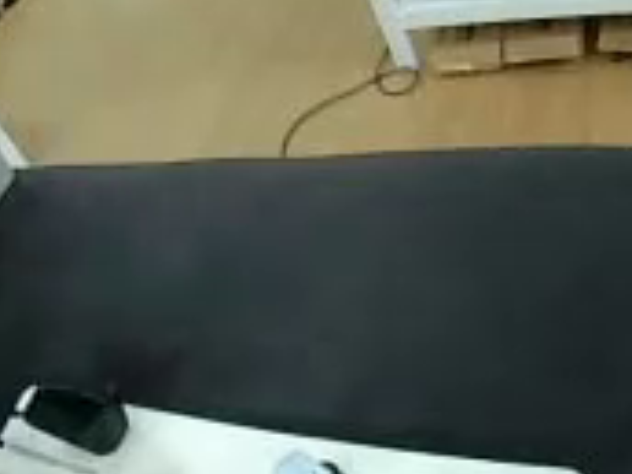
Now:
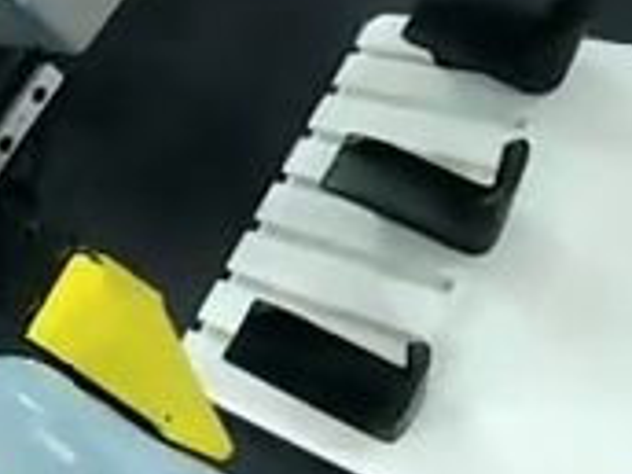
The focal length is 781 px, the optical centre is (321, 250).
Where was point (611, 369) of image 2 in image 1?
out of view
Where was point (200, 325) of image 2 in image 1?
out of view
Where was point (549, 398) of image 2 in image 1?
out of view
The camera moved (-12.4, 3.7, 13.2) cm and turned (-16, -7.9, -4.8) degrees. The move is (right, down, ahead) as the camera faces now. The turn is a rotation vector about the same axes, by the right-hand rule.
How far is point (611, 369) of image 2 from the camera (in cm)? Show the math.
Same point in image 1: out of view, so can't triangulate
Estimated depth ≈ 19.0 cm
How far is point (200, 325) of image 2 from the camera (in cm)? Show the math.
Same point in image 1: out of view, so can't triangulate
Estimated depth ≈ 25.9 cm
